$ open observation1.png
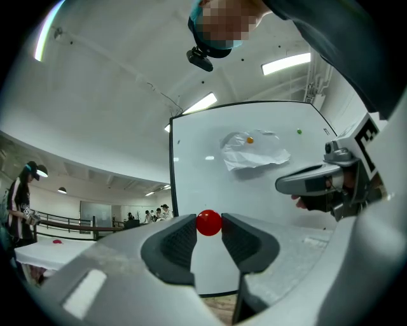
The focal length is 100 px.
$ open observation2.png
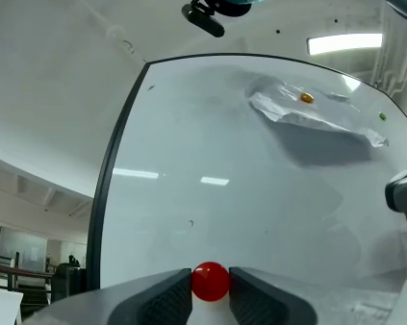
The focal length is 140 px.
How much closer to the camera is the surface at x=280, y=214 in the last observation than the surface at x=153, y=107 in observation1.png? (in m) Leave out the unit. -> 1.82
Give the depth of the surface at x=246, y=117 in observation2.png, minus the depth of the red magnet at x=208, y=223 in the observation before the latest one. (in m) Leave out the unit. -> 0.12
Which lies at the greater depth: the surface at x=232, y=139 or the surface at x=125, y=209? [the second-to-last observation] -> surface at x=125, y=209
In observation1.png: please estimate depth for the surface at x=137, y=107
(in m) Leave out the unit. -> 1.80
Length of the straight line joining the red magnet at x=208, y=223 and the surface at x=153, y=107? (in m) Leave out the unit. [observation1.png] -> 2.66
